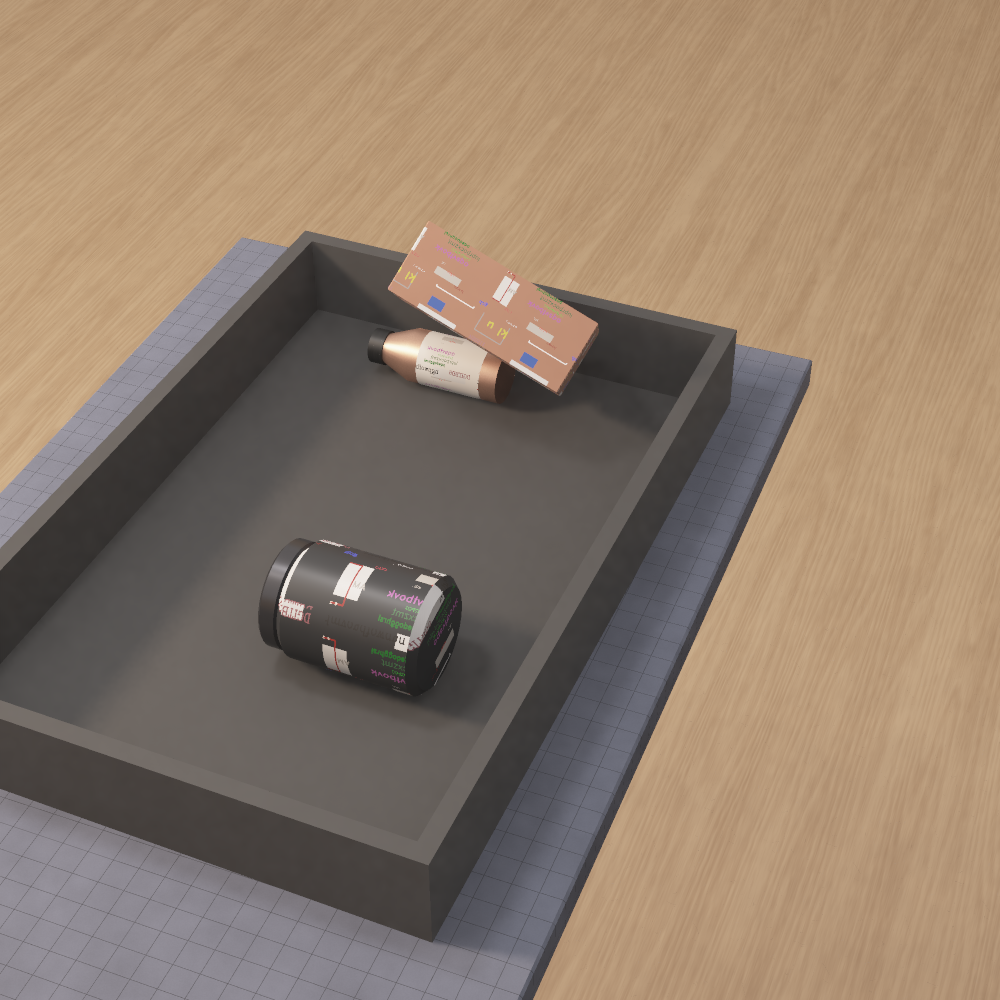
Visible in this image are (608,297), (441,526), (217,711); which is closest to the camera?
(217,711)

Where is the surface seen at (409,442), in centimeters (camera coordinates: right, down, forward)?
(-7.5, -4.7, 150.7)

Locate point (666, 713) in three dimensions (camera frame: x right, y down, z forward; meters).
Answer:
(0.229, 0.294, 2.517)

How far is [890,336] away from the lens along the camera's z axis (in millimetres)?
3204

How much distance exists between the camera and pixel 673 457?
1406mm

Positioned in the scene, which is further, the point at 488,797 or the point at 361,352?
the point at 361,352

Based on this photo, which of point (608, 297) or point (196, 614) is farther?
point (608, 297)

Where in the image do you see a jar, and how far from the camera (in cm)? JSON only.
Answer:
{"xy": [360, 614], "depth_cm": 124.1}

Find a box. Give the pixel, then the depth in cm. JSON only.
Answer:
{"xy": [494, 308], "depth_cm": 142.4}

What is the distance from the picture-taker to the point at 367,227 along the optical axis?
3.492 meters

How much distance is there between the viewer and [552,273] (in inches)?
132.48

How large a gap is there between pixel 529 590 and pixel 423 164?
7.963 ft

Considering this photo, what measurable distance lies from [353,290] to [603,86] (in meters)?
2.428

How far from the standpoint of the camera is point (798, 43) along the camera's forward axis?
13.366 ft

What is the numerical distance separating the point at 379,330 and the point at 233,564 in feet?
0.910

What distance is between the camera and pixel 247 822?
1131 millimetres

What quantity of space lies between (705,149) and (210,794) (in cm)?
279.8

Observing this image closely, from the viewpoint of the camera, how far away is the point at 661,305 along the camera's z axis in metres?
3.282

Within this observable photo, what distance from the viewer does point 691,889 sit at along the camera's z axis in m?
2.287
